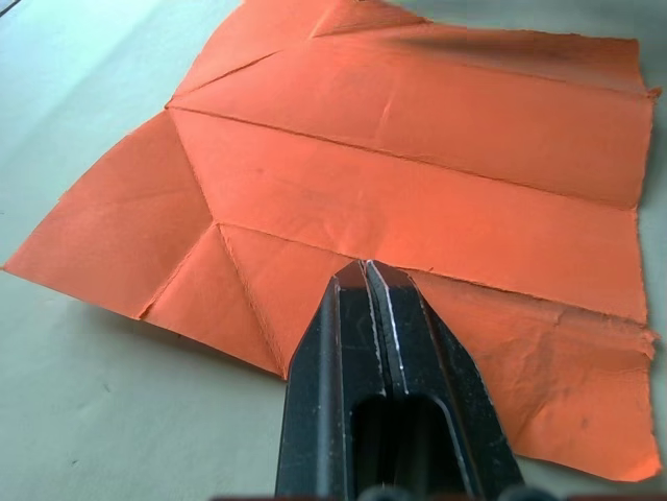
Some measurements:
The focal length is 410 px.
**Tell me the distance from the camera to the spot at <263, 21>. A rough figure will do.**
Approx. 15 cm

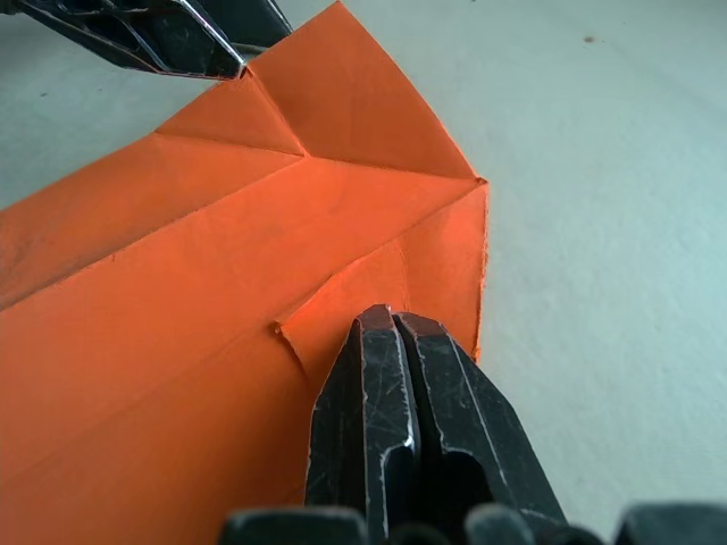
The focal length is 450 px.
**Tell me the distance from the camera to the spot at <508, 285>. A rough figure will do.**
Approx. 11 cm

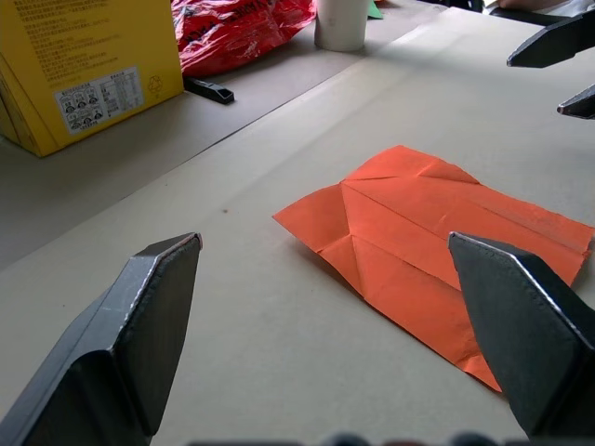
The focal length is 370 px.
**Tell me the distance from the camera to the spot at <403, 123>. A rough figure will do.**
Approx. 31 cm

